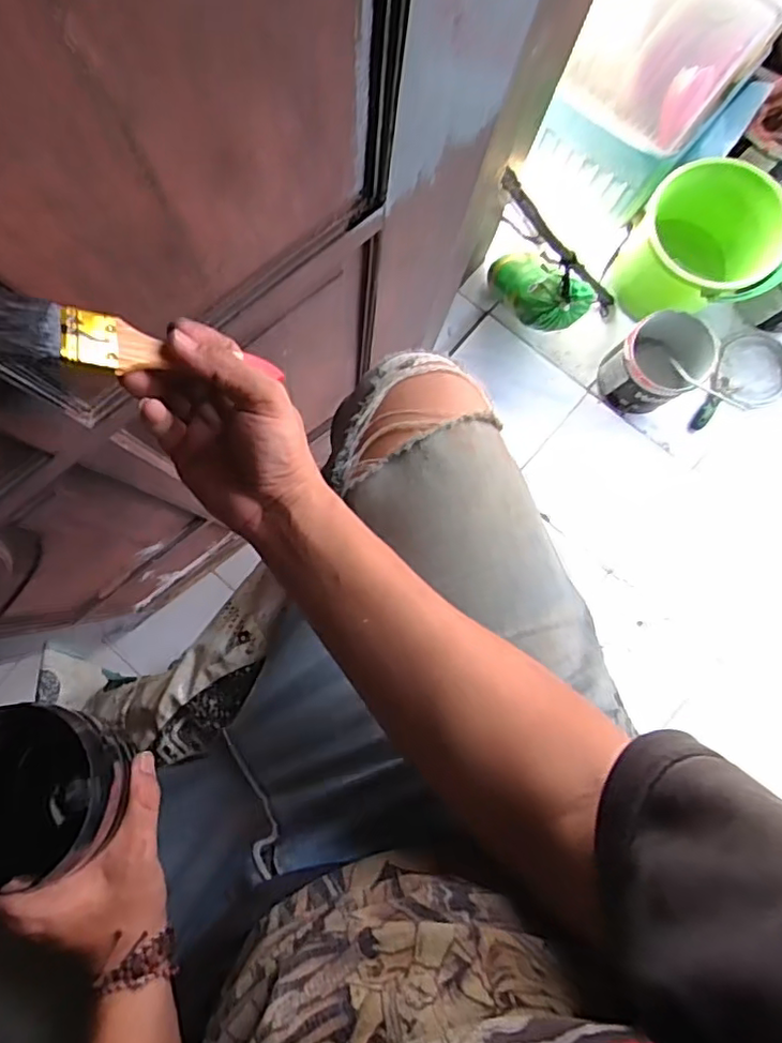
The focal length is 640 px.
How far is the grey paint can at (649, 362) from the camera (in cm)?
142.2
